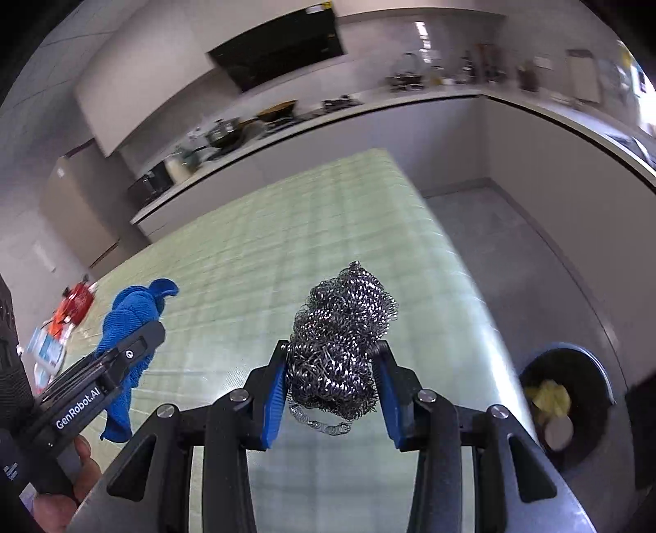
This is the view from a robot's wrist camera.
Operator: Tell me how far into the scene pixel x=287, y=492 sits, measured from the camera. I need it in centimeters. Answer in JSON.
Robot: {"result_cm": 13.9}
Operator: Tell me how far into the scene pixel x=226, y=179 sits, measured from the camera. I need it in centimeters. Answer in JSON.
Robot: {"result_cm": 159.4}
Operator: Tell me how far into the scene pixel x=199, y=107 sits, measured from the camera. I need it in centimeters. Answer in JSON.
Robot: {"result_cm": 158.3}
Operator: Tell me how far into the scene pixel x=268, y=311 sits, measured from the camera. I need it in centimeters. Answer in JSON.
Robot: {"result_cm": 27.9}
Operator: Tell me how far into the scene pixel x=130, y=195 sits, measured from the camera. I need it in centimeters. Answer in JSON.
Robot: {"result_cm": 181.3}
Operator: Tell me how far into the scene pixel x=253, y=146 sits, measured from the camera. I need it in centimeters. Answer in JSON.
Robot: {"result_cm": 145.6}
